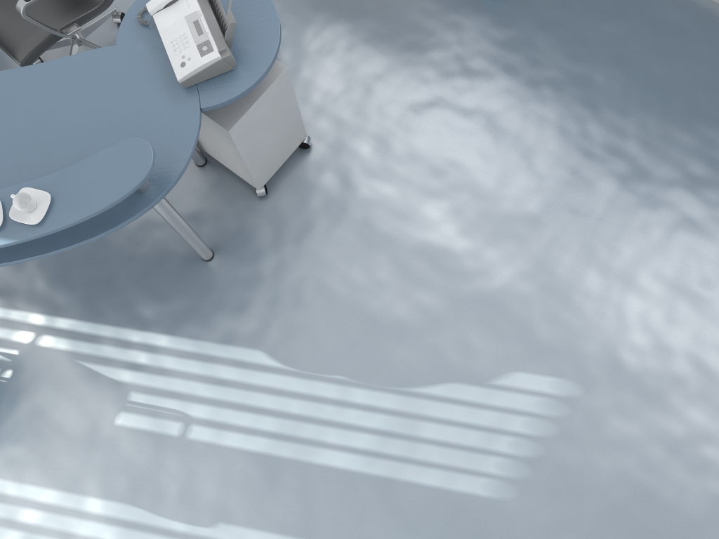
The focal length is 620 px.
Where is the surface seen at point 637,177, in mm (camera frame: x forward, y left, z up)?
(2845, -1269, 419)

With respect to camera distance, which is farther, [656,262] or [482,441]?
[656,262]

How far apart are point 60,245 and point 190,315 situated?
79cm

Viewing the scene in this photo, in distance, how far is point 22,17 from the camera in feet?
8.34

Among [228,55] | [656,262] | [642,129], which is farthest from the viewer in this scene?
[642,129]

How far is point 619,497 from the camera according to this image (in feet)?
8.03

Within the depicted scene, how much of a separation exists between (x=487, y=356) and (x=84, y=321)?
1798 millimetres

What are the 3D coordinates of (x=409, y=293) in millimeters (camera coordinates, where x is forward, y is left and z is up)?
(2751, -222, -107)

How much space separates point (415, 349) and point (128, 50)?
1.64 m

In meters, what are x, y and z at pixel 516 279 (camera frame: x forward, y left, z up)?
(2.74, -0.69, -0.04)

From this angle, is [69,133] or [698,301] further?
[698,301]

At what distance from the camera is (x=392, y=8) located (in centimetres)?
321

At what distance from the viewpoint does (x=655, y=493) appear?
2443mm

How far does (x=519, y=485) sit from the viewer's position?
8.15 feet

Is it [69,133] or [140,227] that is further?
[140,227]

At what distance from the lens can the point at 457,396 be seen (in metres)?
2.60

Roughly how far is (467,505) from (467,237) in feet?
3.73

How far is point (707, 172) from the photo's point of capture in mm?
2831

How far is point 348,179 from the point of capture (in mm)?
2936

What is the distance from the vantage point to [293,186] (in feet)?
9.66

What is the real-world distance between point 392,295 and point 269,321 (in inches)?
21.7

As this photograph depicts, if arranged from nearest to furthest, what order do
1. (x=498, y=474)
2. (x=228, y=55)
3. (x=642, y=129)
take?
(x=228, y=55) < (x=498, y=474) < (x=642, y=129)

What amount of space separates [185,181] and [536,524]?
2.16 metres
